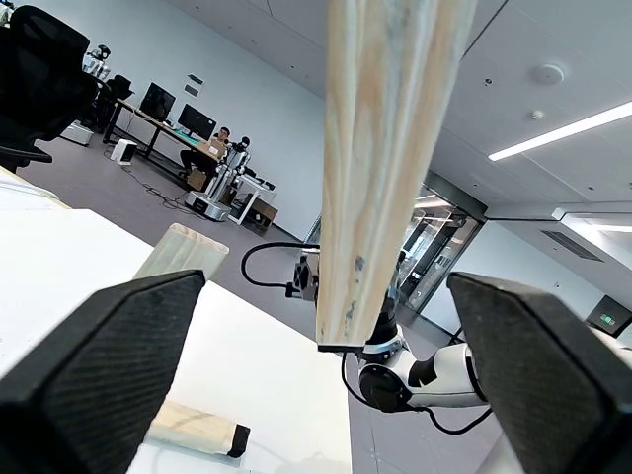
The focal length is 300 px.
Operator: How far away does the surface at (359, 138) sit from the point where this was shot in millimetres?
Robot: Roughly 88 mm.
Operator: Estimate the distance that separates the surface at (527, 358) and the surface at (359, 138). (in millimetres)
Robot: About 70 mm apart.
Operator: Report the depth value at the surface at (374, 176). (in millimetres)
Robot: About 94 mm.
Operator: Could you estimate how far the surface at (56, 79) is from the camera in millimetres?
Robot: The camera is 1159 mm from the surface at (56, 79).
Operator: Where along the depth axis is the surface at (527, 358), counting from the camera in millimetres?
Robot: The surface at (527, 358) sits about 66 mm away.
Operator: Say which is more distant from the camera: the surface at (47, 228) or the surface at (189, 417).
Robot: The more distant is the surface at (47, 228).
